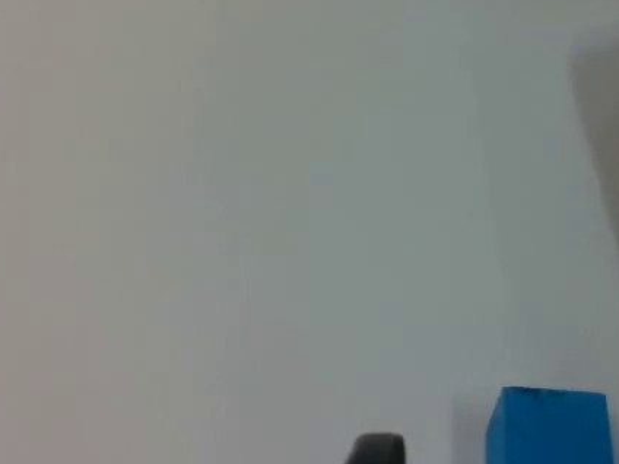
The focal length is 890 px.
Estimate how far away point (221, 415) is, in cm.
44.7
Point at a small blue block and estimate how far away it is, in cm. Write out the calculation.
Pixel: (548, 439)
Opposite edges: (486, 458), (612, 458)
Size in pixels = 612 − 486 = 126 px
Physical size ≈ 6.1 cm
Distance from the camera = focal length × physical size ÷ size in pixels = 890 × 6.1 ÷ 126 = 43.1 cm
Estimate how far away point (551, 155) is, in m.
0.584
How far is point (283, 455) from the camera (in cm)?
43.7
